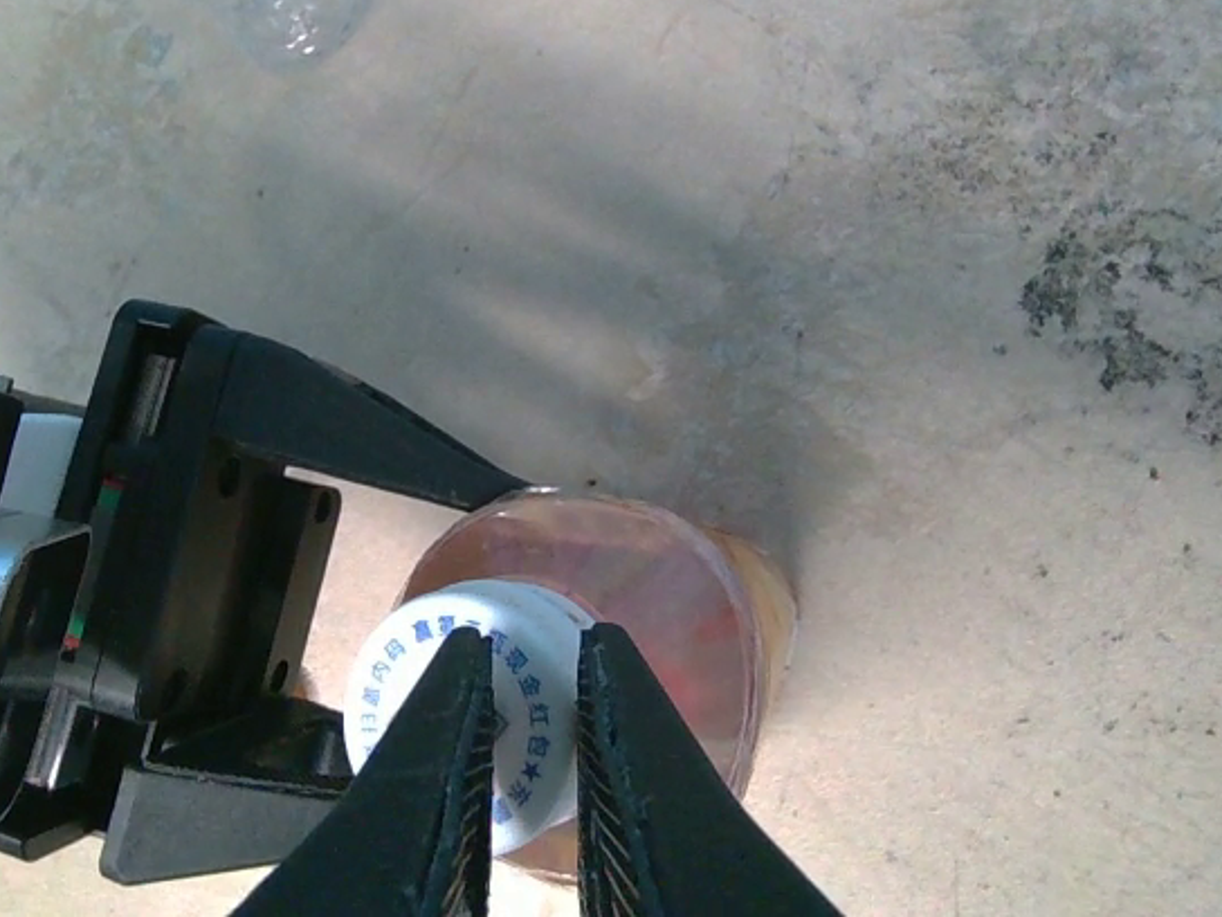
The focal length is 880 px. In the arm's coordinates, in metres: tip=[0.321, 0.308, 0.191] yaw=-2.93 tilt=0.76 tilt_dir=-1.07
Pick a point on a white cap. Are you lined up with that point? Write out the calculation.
White cap: at (535, 625)
Going straight down, the gripper lands at: (537, 672)
Offset right in the image ~ 0.000 m
Offset up in the image ~ 0.004 m
Image right, in the arm's axes = (cos(yaw), sin(yaw)) = (cos(-2.93), sin(-2.93)) = (-0.978, -0.210)
Image up, in the arm's axes = (-sin(yaw), cos(yaw)) = (0.210, -0.978)
Move = offset right * image right + offset up * image up = 0.000 * (-0.978, -0.210) + 0.004 * (0.210, -0.978) = (0.001, -0.004) m
Target = tip + move = (0.321, 0.308) + (0.001, -0.004) = (0.322, 0.304) m
Distance to move = sqrt(0.001**2 + (-0.004)**2) = 0.004 m
Lined up (within 0.02 m)? 0.004 < 0.02, so yes
